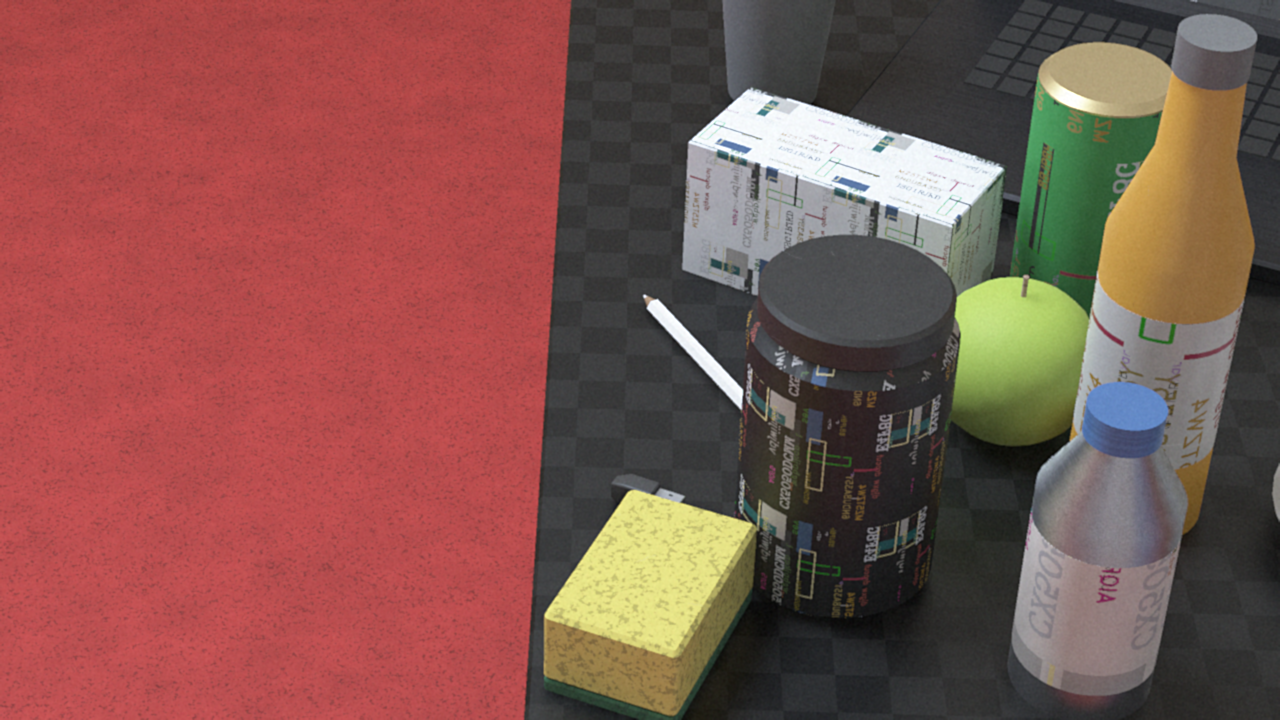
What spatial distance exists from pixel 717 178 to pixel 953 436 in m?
0.17

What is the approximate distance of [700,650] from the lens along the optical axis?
97.6 cm

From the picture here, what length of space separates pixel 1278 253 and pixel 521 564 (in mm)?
1259

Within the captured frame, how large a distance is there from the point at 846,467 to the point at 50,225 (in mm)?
2035

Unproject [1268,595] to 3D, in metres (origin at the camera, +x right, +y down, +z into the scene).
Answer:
(0.263, 0.099, 1.046)

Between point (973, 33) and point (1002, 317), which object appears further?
point (973, 33)

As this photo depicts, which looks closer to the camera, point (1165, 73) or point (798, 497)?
point (798, 497)

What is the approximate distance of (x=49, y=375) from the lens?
2619mm

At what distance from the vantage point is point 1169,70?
1.16m

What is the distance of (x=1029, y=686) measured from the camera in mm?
985

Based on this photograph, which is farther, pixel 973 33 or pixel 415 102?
pixel 415 102

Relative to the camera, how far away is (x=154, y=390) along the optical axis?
2604 millimetres

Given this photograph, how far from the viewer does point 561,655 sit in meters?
0.97

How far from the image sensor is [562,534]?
1065 mm

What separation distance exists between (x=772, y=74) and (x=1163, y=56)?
0.23 metres

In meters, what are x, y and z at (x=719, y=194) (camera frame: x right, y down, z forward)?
(0.038, -0.079, 1.195)

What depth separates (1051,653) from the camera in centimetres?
96.7
